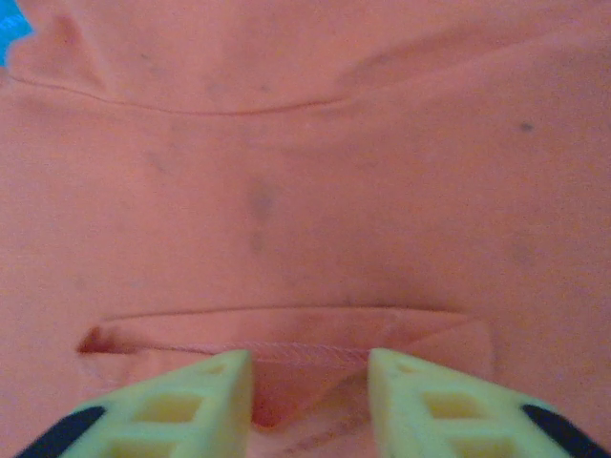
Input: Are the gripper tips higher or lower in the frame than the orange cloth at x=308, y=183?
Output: lower
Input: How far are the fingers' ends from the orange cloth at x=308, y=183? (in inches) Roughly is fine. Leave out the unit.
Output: 2
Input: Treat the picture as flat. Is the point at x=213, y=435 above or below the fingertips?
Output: below
